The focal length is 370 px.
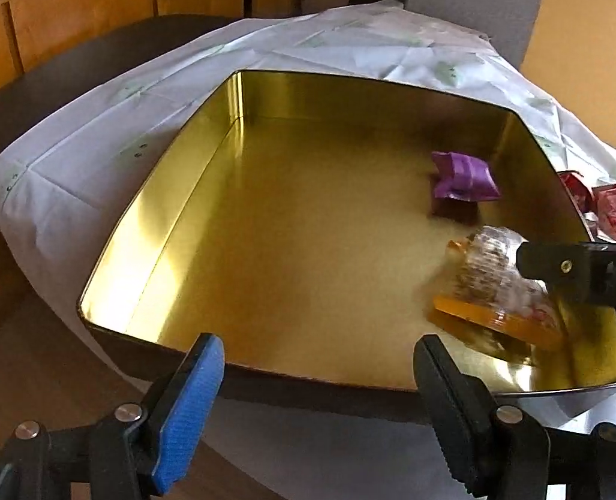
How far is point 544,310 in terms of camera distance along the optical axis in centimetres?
17.7

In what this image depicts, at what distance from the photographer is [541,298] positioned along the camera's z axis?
0.179 m

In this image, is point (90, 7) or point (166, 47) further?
point (90, 7)

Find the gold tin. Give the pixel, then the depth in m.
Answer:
(260, 207), 0.260 m

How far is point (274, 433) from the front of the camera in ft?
0.557

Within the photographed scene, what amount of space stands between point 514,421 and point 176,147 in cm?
23.3

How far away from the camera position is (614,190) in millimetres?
245

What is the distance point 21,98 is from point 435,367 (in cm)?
62.3

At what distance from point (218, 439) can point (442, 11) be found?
108.5cm

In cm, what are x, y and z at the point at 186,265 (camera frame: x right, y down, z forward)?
(-7.6, 1.0, 22.3)

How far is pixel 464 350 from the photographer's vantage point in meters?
0.194

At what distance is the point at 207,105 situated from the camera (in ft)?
0.873

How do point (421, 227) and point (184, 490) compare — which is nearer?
point (421, 227)

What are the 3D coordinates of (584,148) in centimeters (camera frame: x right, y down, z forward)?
(35.8, -13.0, 36.5)

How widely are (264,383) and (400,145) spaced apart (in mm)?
256

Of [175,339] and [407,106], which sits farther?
[407,106]

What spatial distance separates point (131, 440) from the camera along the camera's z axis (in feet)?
0.206

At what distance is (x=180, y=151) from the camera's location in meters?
0.235
